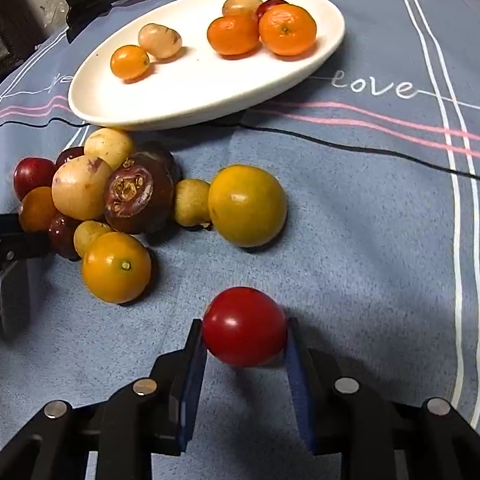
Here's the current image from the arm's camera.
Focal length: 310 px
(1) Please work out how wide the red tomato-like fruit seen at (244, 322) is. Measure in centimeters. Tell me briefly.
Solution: Somewhere near 3.0 cm.
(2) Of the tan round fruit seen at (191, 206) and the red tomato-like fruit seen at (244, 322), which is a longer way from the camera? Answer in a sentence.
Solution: That's the tan round fruit.
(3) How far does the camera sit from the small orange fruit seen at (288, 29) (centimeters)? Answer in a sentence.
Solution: The depth is 18.7 cm.
